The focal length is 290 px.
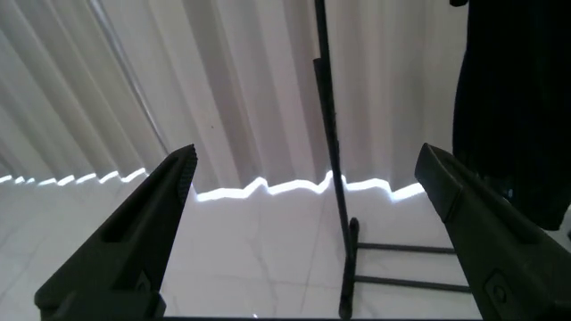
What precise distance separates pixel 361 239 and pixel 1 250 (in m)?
1.761

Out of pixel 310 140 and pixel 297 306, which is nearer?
pixel 297 306

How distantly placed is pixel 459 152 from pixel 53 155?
212.4 cm

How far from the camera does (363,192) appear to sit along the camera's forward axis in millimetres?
1275

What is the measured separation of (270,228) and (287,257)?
0.165 metres

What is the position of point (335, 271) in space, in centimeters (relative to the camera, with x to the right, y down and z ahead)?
(17.7, 38.2, 100.1)

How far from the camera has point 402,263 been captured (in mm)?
977

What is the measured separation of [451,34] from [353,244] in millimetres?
749

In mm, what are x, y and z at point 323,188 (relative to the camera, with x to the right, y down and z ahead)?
(177, 125, 1331)

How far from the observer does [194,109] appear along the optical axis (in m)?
1.285

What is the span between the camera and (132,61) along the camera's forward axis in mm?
1199

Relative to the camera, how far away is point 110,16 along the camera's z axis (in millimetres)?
1112

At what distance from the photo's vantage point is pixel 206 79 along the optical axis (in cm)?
117.9

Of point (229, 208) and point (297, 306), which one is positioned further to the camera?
point (229, 208)

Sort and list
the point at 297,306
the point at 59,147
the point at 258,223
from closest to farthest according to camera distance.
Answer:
the point at 297,306 < the point at 258,223 < the point at 59,147

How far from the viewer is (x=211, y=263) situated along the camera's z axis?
1119 millimetres

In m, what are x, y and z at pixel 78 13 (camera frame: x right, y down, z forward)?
(-0.856, -0.611, 1.180)

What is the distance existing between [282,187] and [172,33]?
2.620 feet

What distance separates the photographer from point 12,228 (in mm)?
1552

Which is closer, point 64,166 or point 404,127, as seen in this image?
point 404,127

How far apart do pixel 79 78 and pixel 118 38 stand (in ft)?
1.358

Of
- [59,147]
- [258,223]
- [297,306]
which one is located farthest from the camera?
[59,147]

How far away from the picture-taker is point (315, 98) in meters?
1.148
